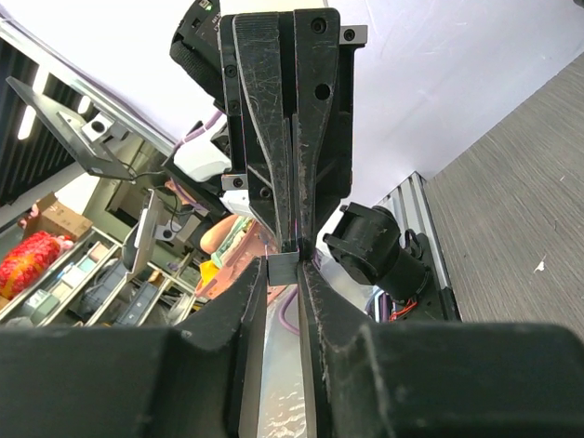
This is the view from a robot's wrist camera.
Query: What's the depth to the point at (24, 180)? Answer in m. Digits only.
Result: 3.557
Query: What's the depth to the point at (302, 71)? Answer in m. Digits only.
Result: 0.170
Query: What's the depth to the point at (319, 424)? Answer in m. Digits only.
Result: 0.071
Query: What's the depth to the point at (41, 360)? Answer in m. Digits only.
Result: 0.032
